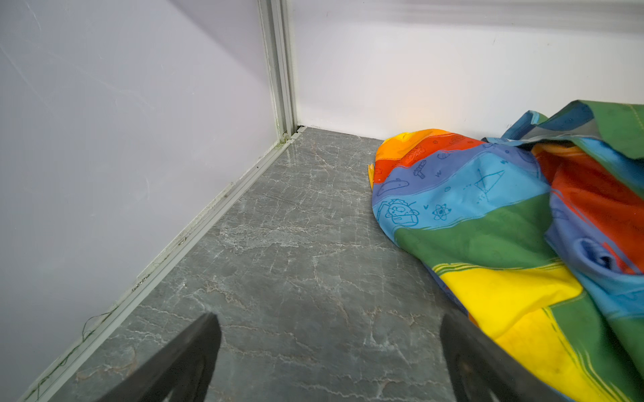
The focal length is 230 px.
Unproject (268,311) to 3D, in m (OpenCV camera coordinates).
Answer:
(-0.051, 0.095, 0.203)

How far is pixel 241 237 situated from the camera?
263mm

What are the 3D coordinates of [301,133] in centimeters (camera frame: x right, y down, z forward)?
(-4.8, -11.9, 44.5)

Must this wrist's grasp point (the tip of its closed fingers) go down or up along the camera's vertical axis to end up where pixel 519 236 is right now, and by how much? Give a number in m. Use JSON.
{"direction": "up", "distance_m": 0.022}

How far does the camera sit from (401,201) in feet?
0.85

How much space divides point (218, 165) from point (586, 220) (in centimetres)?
39.5

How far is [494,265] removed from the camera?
7.07 inches

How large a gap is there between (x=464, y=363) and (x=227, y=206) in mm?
287

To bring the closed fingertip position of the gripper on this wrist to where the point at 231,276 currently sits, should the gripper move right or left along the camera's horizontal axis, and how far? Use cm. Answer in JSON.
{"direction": "left", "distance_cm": 9.4}

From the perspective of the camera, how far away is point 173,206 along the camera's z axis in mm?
288

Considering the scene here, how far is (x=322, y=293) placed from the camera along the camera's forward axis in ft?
0.70

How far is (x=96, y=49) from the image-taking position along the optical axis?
19.7 centimetres

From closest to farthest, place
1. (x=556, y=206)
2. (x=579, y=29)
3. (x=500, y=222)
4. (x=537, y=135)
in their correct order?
1. (x=556, y=206)
2. (x=500, y=222)
3. (x=537, y=135)
4. (x=579, y=29)

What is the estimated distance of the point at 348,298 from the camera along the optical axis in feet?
0.69

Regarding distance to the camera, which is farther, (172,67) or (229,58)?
(229,58)

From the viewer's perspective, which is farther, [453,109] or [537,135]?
[453,109]

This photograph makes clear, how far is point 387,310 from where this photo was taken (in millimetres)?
202

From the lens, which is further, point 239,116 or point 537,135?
point 239,116

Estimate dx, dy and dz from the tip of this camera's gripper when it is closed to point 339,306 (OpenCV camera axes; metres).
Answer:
(0.013, 0.041, 0.111)

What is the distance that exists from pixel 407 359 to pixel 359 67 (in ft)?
1.31

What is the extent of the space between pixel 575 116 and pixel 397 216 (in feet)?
0.59

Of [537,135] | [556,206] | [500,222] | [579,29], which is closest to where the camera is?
[556,206]

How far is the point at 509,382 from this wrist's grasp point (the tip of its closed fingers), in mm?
61

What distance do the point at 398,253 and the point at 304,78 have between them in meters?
0.36

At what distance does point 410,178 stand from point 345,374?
0.21 meters

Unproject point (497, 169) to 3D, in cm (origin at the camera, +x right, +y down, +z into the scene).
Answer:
(16.3, -2.5, 21.4)

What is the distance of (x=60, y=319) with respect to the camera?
0.20 m
